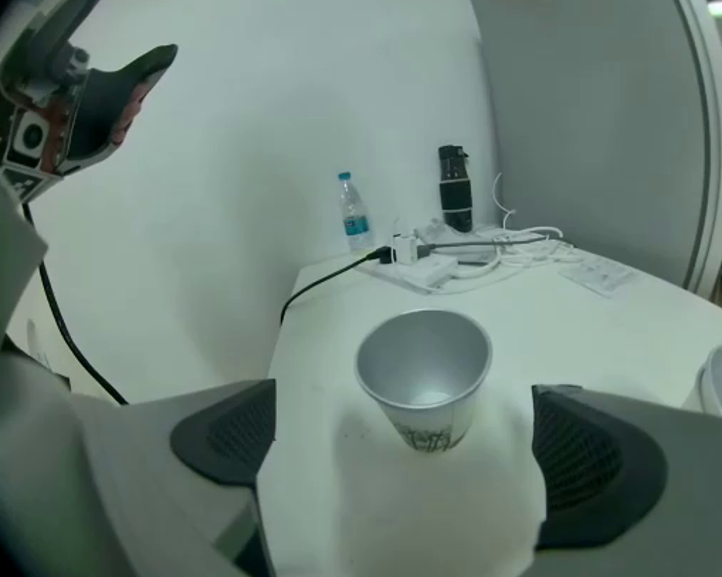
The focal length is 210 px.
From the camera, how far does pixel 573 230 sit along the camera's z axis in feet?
1.137

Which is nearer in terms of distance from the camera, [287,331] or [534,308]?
[534,308]

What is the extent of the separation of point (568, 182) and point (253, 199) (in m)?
0.795

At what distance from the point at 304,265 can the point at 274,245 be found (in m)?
0.102

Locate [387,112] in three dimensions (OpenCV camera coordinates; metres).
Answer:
(0.057, -0.483, 0.483)

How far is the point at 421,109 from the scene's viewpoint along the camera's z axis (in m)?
0.484

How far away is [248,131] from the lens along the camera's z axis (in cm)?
47.0

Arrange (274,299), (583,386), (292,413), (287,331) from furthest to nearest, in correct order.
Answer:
(274,299) → (287,331) → (292,413) → (583,386)

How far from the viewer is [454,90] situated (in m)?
0.459

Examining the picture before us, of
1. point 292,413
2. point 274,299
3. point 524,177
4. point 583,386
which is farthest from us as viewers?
point 274,299

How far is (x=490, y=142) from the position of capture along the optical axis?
52.7 centimetres

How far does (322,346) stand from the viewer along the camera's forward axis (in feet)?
0.908

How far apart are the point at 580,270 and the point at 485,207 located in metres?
0.440

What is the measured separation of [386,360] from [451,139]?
67.2cm

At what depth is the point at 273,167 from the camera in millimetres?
517

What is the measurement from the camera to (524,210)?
0.464m

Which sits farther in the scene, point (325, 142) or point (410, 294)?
point (325, 142)

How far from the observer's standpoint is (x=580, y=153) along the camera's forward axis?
26.1 cm

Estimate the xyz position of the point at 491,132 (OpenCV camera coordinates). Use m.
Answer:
(0.405, -0.513, 0.514)

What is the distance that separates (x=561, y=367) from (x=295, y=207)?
63.2 centimetres

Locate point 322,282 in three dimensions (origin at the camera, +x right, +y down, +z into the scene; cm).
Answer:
(-8.4, -1.2, 47.3)

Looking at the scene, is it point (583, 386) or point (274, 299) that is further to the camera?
point (274, 299)

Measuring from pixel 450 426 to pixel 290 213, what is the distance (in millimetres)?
599
